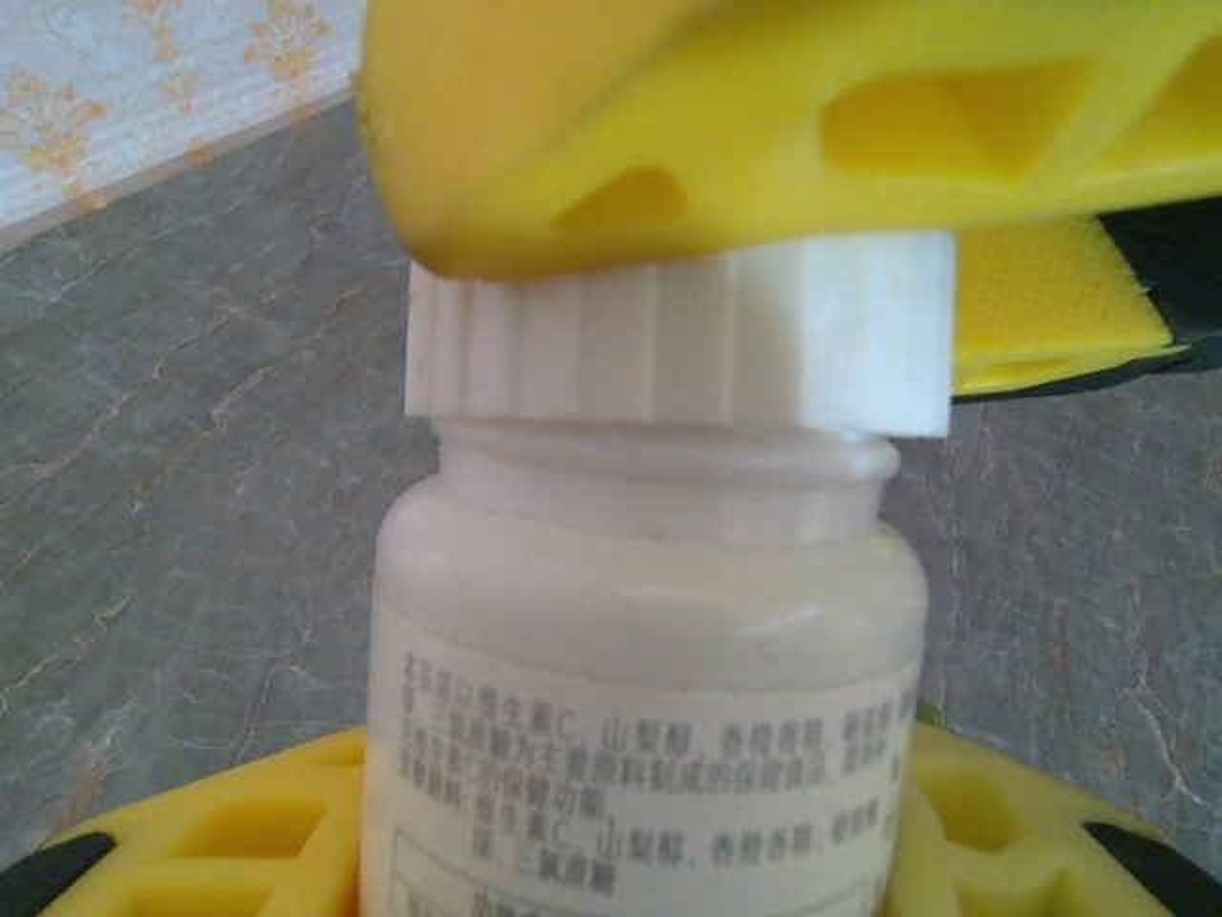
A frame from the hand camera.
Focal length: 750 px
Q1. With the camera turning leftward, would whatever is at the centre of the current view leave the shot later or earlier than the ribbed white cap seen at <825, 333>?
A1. later

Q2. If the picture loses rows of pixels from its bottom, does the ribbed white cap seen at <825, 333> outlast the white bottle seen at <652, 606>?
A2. yes

